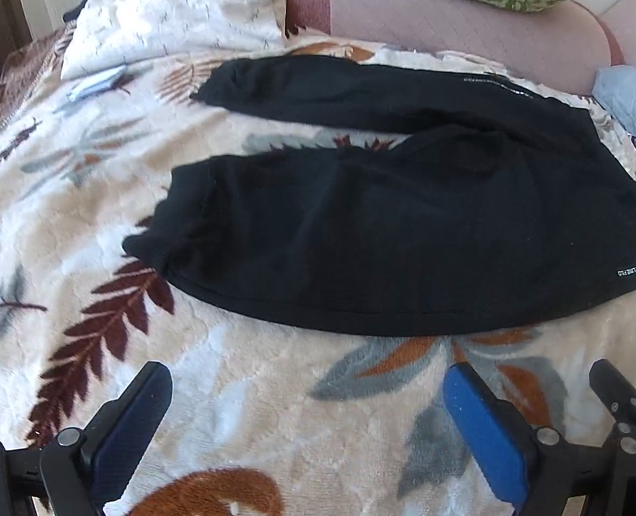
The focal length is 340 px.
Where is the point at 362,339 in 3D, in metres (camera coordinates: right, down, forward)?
(0.024, 0.044, 0.176)

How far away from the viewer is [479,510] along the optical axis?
11.8cm

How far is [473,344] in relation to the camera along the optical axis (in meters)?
0.175

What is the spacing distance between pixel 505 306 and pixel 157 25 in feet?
1.838

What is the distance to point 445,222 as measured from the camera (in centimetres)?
22.2

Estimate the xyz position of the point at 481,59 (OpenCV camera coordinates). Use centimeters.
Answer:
(30.7, -37.2, 49.0)

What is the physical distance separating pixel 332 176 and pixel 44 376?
23.2cm

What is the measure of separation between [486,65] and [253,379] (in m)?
0.611

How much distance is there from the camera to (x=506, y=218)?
0.742ft

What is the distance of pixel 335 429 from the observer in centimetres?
14.6

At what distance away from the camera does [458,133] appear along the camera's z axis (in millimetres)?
258

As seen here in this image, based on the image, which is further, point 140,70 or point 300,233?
point 140,70

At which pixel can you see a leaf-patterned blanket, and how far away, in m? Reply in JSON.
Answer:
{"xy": [254, 446], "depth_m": 0.139}

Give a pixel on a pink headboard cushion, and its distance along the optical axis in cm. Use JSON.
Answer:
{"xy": [446, 12], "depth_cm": 44.5}

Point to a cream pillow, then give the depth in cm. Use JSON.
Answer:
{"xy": [179, 12], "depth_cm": 38.2}

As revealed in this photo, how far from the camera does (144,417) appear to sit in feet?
0.274

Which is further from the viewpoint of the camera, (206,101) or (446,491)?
(206,101)

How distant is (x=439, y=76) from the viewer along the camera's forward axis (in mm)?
375

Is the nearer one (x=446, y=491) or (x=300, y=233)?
(x=446, y=491)
